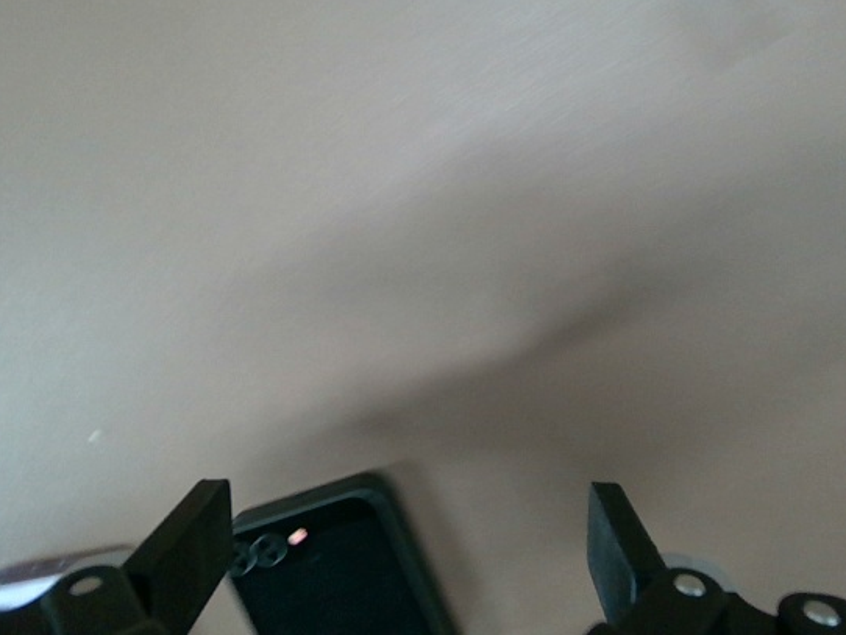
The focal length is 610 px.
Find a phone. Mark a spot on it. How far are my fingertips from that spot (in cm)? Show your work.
Where the fingertips would meet: pixel (411, 495), depth ≈ 16.4 cm
Phone: pixel (328, 560), depth ≈ 22.3 cm
Ahead = object depth - fingertip depth = 22.3 - 16.4 = 5.9 cm
Right of the fingertips ≈ -3.5 cm
Down from the fingertips ≈ 4.7 cm
Total distance = √(ahead² + right² + down²) = √(5.9² + (-3.5)² + 4.7²) = 8.3 cm
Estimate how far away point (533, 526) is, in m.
0.227
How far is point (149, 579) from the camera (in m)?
0.113
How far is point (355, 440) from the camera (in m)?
0.230
